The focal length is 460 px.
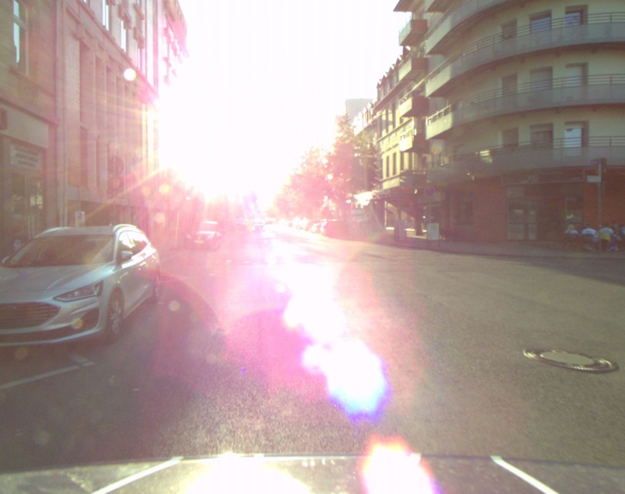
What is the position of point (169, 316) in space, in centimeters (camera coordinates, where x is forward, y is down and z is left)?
(771, 118, 249)

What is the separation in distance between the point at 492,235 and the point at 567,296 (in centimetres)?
1719

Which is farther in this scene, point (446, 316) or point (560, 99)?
point (560, 99)

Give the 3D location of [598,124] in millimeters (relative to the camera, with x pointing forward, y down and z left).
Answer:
(23765, -5938, -13519)

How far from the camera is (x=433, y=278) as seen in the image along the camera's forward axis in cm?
1223

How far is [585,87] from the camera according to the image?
73.8ft

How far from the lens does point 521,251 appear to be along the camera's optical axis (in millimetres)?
22312

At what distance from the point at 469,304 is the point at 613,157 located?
1814 cm

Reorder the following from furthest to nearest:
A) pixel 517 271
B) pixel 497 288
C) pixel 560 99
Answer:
pixel 560 99 > pixel 517 271 > pixel 497 288

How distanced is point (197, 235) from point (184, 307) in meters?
15.4

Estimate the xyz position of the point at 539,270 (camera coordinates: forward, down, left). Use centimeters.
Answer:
(1476, 65, -661)

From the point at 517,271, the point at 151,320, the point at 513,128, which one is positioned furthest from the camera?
the point at 513,128

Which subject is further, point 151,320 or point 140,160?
point 140,160

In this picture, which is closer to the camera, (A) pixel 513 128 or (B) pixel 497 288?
(B) pixel 497 288

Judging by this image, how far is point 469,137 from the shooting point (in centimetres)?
2820

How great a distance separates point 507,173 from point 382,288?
17230 millimetres

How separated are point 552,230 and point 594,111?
24.3ft

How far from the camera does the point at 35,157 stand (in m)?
12.3

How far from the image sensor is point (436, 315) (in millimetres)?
7853

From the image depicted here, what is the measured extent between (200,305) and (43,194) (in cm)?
760

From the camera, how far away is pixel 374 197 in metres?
46.7

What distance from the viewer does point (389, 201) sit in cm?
4627

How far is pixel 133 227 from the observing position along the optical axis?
76.1 feet
